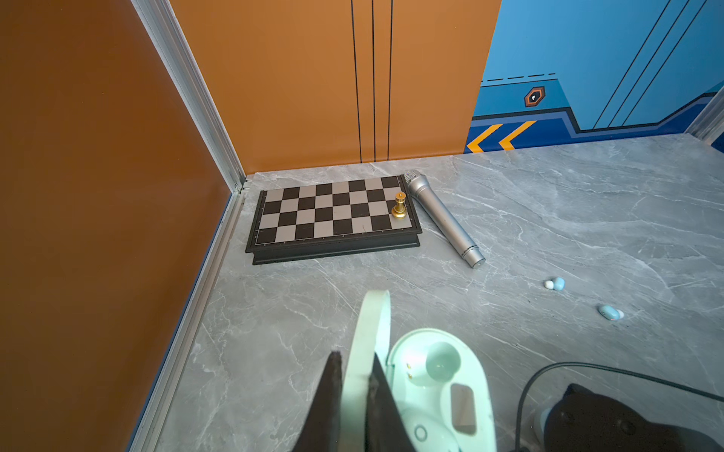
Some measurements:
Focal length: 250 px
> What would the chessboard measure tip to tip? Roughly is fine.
Approx. 31 cm
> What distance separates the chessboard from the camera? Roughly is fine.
Approx. 48 cm
